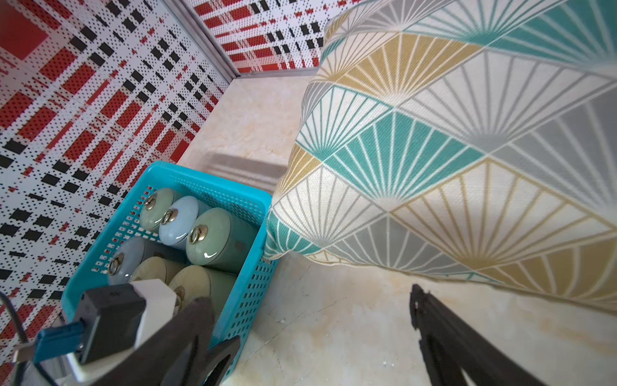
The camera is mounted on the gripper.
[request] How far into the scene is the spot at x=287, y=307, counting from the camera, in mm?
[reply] 307mm
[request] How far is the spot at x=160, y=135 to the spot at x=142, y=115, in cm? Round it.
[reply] 6cm
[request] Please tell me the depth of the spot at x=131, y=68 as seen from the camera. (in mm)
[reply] 539mm
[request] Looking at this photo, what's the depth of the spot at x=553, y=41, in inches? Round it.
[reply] 5in
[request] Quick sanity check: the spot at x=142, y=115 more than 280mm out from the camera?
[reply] Yes
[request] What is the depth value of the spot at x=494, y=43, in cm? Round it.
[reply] 13cm
